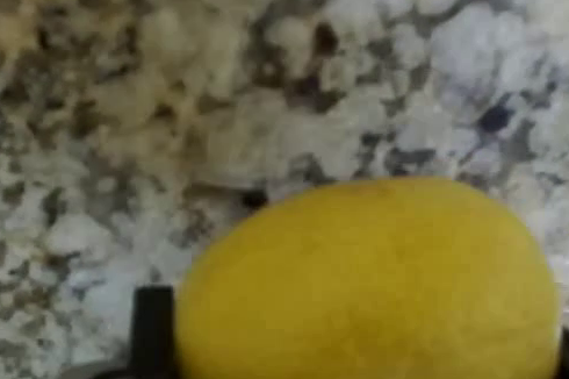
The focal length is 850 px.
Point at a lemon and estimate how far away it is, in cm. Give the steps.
Position in the image: (365, 322)
Edge pixels: (182, 378), (560, 324)
Size in pixels = √((560 - 182)² + (378 - 324)²) = 382 px
Actual size ≈ 5.8 cm
Distance = focal length · actual size / size in pixels = 850 · 5.8 / 382 = 12.9 cm
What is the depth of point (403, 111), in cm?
17.4
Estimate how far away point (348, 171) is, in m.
0.181
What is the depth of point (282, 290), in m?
0.121
